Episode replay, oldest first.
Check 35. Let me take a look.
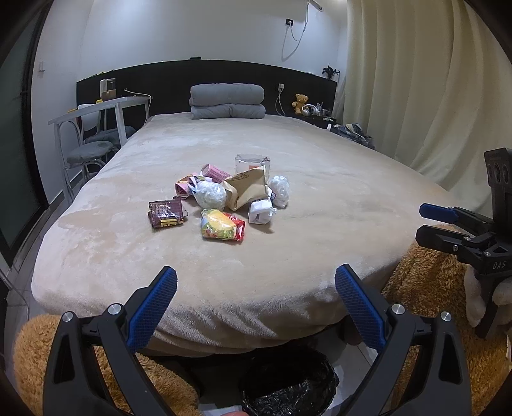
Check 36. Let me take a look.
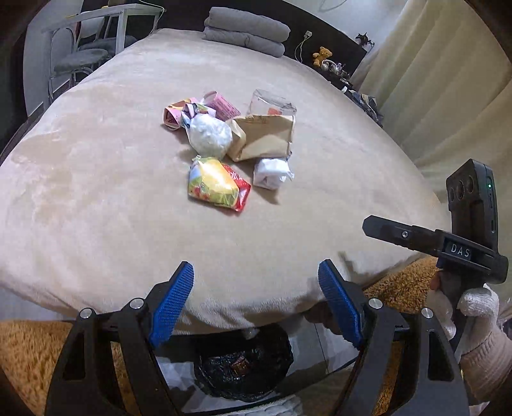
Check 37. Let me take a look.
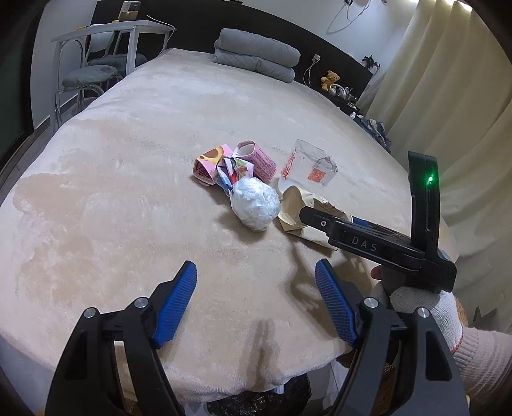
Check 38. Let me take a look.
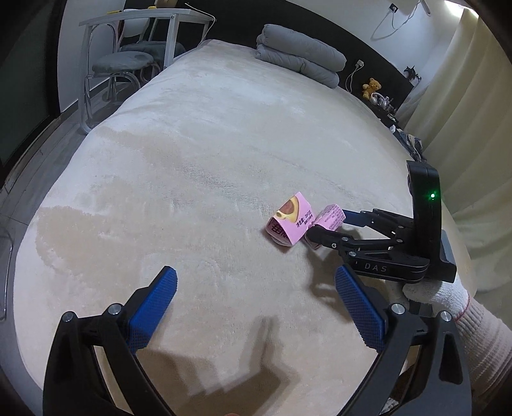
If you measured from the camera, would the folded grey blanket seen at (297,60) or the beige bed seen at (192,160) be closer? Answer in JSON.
{"result": "beige bed"}
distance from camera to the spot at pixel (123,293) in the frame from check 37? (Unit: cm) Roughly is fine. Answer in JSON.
{"result_cm": 12}
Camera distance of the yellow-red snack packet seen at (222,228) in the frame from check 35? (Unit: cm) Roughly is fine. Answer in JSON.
{"result_cm": 28}
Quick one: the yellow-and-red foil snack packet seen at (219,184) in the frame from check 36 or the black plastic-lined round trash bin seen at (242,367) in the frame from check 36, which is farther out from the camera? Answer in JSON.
{"result": "black plastic-lined round trash bin"}
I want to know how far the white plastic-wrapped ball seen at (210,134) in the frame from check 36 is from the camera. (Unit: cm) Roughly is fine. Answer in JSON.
{"result_cm": 19}
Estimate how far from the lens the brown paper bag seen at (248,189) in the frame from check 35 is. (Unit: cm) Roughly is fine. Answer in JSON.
{"result_cm": 33}
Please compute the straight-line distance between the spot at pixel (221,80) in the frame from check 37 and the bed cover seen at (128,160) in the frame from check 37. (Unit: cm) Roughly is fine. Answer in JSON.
{"result_cm": 64}
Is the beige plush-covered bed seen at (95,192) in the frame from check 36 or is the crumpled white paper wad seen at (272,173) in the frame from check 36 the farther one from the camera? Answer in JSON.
{"result": "crumpled white paper wad"}
